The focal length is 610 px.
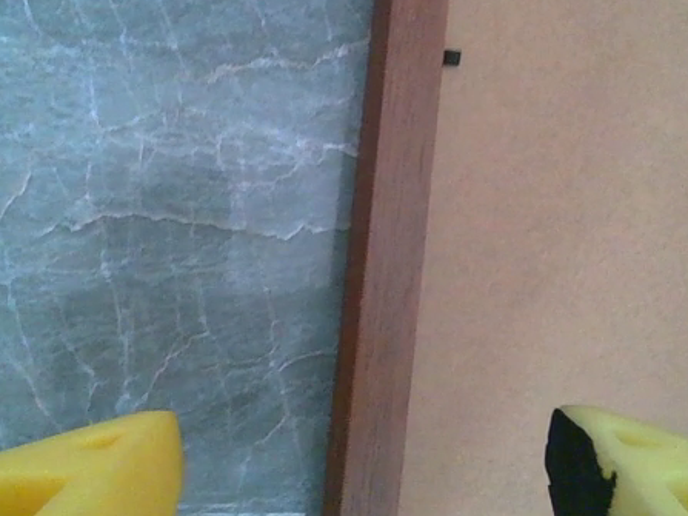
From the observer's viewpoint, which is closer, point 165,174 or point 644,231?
point 165,174

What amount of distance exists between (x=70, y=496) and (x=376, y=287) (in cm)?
9.3

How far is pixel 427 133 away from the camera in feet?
0.501

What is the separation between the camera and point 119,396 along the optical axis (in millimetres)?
145

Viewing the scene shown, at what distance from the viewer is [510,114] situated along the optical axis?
0.169 m

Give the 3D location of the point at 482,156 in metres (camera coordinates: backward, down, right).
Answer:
(-0.167, -0.028, 0.039)

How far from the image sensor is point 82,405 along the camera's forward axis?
143 millimetres

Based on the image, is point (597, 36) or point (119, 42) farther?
point (597, 36)

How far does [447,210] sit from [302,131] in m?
0.045

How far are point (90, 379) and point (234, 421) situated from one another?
0.117ft

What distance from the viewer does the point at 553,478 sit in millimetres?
92

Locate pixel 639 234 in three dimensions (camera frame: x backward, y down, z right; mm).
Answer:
(-183, -7, 91)

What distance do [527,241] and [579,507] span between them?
10.0 centimetres

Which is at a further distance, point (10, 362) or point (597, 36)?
point (597, 36)

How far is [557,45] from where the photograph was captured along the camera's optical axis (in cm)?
17.2

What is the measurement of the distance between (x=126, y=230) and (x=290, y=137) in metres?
0.045

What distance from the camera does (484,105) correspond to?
0.546 ft

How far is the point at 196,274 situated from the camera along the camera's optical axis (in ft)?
0.487

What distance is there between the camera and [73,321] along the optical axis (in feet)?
0.464

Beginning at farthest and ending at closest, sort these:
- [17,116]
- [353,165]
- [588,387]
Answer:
[588,387]
[353,165]
[17,116]

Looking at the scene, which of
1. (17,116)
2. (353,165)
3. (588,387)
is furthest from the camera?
(588,387)

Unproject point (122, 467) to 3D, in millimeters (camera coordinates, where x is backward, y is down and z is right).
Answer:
(-78, 26, -28)
